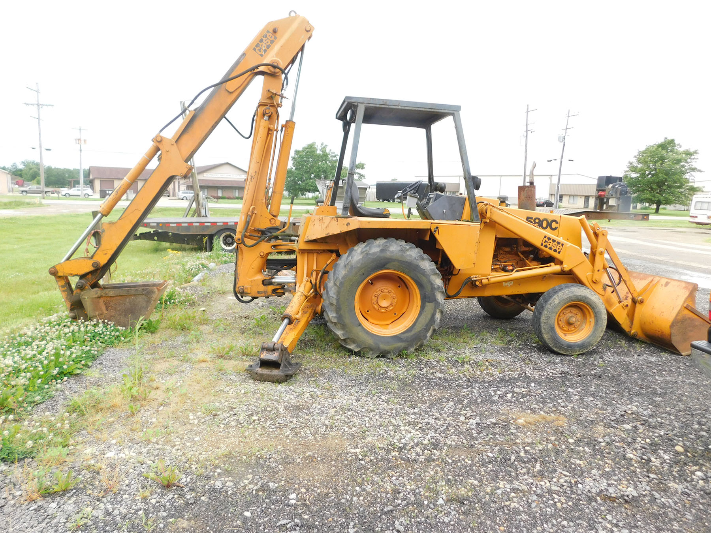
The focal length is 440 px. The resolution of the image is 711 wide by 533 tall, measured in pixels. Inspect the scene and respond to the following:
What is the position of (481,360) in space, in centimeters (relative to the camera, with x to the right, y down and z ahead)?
(134, 100, 473)

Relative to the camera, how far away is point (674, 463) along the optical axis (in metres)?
2.96

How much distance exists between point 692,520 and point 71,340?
5.21m

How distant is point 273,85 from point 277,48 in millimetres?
418

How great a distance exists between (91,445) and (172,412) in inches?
22.8

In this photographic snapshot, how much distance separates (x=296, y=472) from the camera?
2750 mm

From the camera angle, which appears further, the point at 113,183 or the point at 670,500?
the point at 113,183

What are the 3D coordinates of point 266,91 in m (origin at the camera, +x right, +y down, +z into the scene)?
(-1.04, -2.06, 5.22)

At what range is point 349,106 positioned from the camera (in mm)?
4762

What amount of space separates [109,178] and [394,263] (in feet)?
257

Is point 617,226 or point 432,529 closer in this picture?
point 432,529

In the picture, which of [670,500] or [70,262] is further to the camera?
[70,262]

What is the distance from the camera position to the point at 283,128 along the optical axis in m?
5.48

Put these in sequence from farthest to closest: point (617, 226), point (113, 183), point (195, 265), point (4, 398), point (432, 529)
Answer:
point (113, 183) → point (617, 226) → point (195, 265) → point (4, 398) → point (432, 529)

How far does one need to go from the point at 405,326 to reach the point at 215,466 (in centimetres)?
245

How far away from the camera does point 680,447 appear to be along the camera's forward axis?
315cm

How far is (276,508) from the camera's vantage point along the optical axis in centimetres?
245

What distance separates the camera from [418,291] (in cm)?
459

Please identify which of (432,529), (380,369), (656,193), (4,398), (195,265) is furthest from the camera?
(656,193)

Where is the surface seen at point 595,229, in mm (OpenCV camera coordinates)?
(2795, -425, 5164)

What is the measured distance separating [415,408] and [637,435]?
1634 millimetres

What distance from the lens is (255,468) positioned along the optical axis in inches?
109

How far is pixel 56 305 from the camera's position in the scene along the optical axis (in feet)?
20.5
